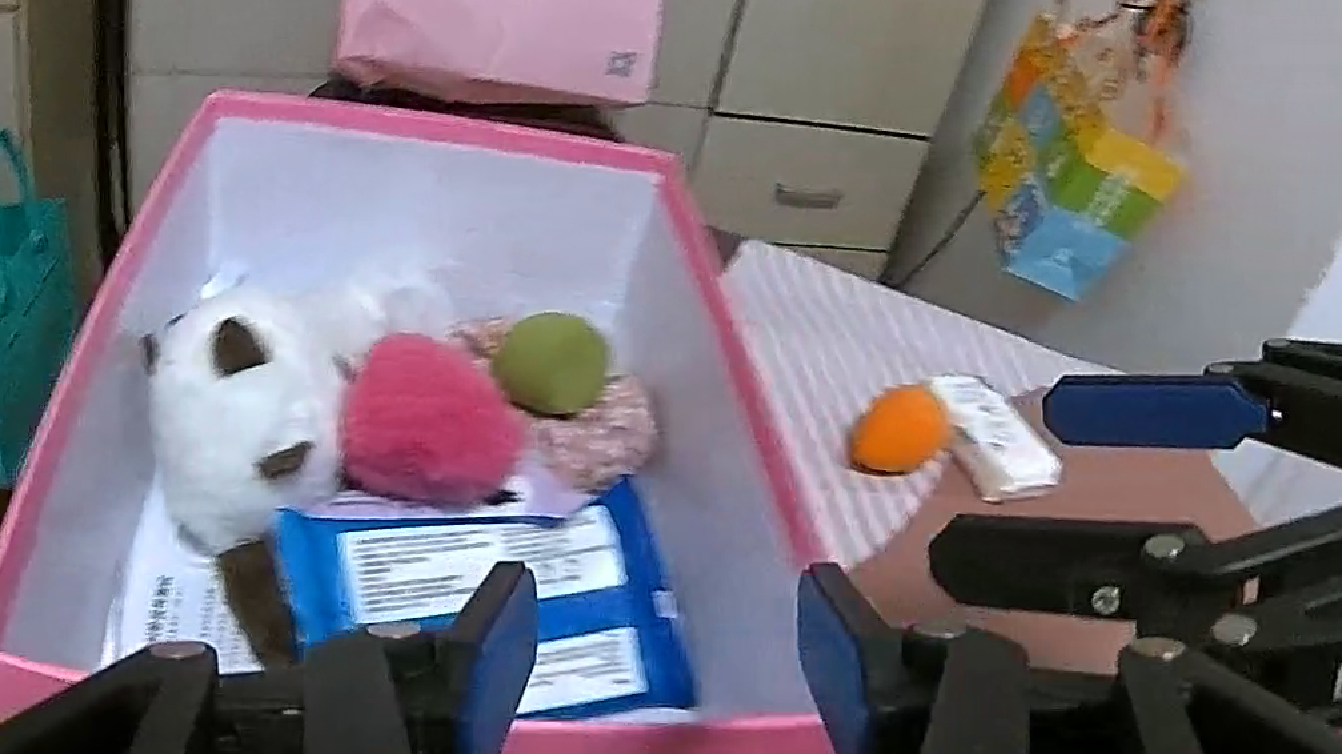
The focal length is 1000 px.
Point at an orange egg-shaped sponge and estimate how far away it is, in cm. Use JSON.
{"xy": [901, 429], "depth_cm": 46.4}
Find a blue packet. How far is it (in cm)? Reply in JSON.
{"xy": [605, 610], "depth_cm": 31.9}
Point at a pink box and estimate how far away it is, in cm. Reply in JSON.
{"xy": [287, 189], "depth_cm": 41.2}
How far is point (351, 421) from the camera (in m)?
0.317
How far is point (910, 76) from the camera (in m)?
1.273
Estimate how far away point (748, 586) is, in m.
0.293
